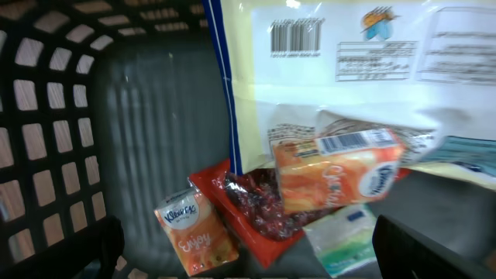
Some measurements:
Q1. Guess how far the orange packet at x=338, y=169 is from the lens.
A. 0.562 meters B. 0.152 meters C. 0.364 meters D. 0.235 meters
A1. B

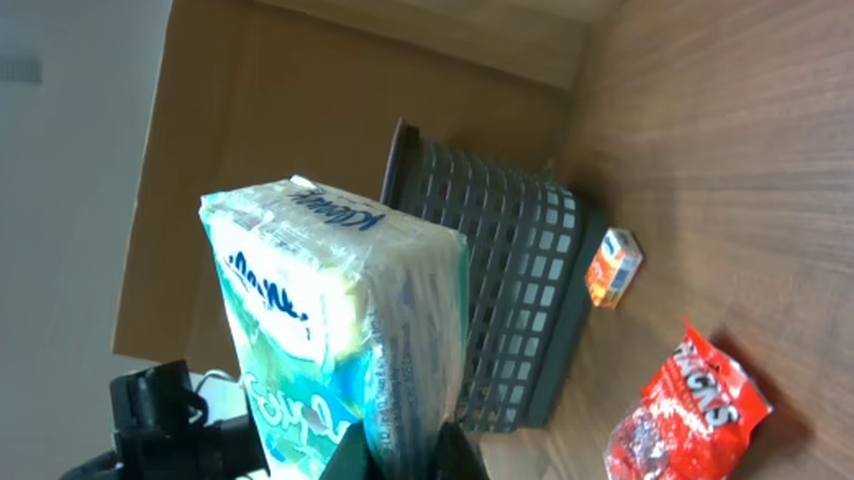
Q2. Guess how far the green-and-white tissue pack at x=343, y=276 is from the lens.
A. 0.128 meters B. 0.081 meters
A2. B

